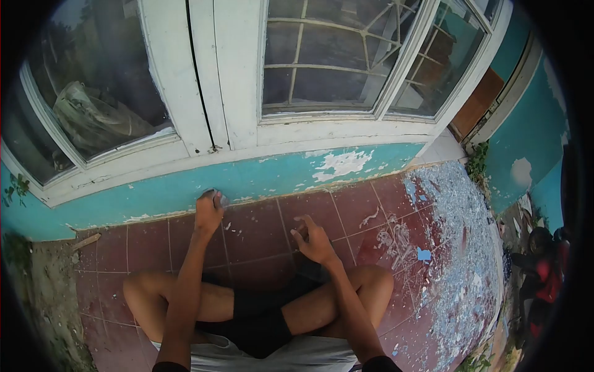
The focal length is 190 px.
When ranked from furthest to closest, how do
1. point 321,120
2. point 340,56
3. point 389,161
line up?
1. point 340,56
2. point 389,161
3. point 321,120

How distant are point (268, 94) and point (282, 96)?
0.043 m

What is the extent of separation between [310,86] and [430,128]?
0.438 meters

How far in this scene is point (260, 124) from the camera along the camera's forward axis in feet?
1.154

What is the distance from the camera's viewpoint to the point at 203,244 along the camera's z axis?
40.4cm

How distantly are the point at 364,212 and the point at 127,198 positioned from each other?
31.40 inches

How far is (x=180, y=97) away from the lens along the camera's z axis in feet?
0.807

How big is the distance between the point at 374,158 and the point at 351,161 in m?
0.097

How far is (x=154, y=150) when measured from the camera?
0.318m

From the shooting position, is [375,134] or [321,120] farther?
[375,134]

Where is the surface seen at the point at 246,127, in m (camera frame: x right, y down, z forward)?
(-0.076, -0.116, 0.346)

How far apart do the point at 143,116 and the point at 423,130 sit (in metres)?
0.822

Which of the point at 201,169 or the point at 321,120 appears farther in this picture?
the point at 201,169

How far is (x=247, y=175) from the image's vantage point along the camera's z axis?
0.494 meters

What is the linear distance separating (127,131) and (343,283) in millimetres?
580

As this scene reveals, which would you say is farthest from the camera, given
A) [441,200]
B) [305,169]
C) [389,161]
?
[441,200]

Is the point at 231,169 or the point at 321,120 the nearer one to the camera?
the point at 321,120

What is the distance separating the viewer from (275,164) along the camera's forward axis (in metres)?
0.482

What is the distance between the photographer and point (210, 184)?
0.489 metres

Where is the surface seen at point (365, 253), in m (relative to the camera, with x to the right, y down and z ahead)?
(0.274, 0.226, 0.594)

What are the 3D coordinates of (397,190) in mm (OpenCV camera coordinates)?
(490, 11, 738)

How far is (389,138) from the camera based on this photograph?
498 millimetres

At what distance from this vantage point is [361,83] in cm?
51.0
